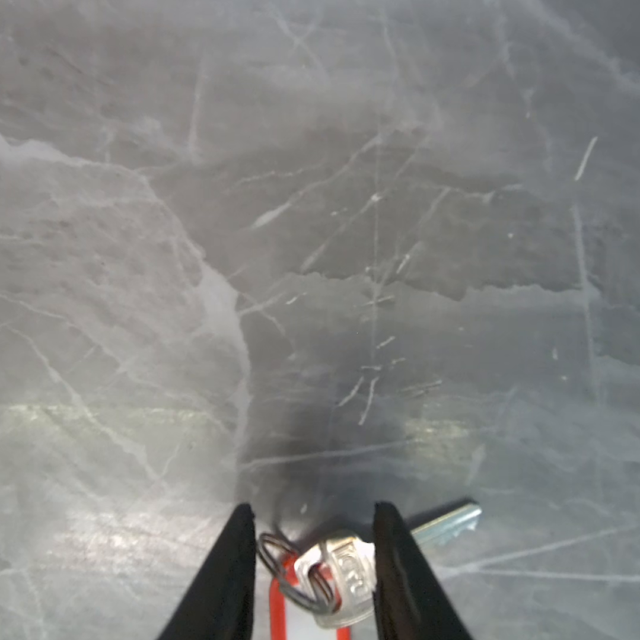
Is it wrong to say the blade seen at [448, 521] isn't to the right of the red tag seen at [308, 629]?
Yes.
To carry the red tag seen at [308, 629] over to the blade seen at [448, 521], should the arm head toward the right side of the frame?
Yes.
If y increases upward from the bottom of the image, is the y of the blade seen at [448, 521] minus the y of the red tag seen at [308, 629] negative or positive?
Positive.
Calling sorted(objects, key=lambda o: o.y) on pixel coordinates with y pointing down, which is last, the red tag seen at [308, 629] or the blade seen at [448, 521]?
The red tag.
